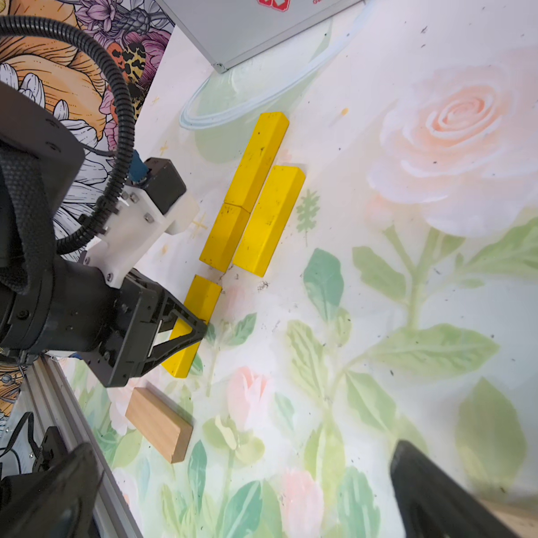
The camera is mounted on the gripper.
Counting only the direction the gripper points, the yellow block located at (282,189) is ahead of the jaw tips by 0.200 meters.
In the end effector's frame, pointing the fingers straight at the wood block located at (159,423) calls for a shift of 0.080 meters to the left and 0.150 meters down.
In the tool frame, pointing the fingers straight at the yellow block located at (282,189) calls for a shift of 0.032 meters to the right and 0.038 meters up.
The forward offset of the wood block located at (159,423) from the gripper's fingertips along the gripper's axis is 0.135 meters.
